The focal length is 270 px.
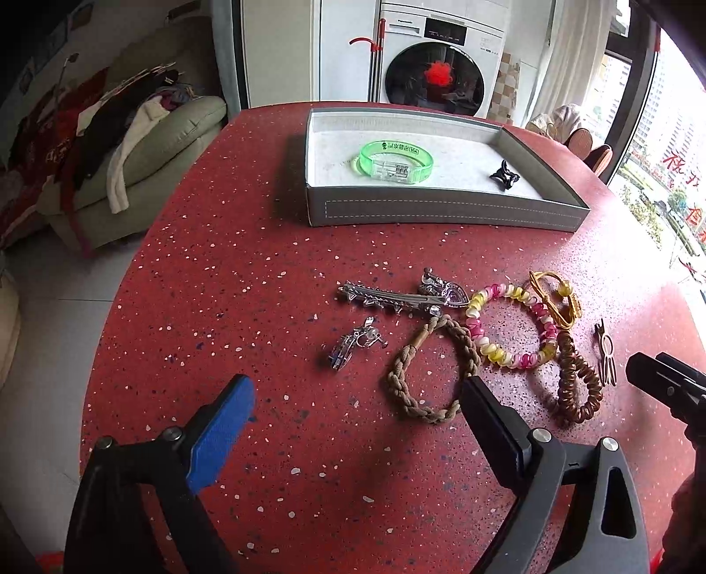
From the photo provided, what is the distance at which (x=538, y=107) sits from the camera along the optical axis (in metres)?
0.836

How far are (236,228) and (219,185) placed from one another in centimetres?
8.8

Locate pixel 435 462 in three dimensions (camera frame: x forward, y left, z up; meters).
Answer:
(0.112, -0.039, -0.078)

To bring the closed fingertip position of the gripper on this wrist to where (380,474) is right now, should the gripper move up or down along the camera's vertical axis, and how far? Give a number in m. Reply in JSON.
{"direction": "down", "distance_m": 0.046}

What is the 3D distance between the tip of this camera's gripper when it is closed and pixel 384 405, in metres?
0.022

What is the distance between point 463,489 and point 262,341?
0.133 meters

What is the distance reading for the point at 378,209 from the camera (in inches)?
7.43

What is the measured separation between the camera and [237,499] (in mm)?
97

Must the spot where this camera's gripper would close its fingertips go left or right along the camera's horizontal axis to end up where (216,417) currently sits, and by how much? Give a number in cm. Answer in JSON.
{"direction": "left", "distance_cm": 4.6}

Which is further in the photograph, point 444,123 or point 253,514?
point 444,123

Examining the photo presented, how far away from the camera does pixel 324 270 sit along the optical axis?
0.176m

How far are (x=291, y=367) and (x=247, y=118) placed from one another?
0.448 m

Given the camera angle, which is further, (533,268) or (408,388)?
(533,268)

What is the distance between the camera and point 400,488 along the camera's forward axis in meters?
0.105

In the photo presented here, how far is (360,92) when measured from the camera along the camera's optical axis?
3.406ft

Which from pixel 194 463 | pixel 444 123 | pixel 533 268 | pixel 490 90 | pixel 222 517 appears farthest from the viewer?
pixel 490 90

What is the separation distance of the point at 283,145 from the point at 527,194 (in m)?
0.300

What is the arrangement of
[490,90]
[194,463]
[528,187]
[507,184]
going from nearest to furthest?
[194,463], [507,184], [528,187], [490,90]

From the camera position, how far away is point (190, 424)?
7.0cm

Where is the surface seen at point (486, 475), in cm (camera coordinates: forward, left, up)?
(10.6, -6.6, -8.8)

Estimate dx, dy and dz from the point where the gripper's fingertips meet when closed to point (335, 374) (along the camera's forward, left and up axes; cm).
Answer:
(0.7, 1.0, -0.3)

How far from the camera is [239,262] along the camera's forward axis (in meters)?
0.179

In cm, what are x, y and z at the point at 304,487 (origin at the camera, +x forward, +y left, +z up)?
(10.4, 2.4, -8.6)

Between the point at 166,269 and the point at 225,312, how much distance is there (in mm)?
77

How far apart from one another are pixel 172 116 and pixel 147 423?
986mm

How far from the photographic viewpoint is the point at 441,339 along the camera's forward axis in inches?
5.93

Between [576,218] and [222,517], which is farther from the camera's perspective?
[576,218]
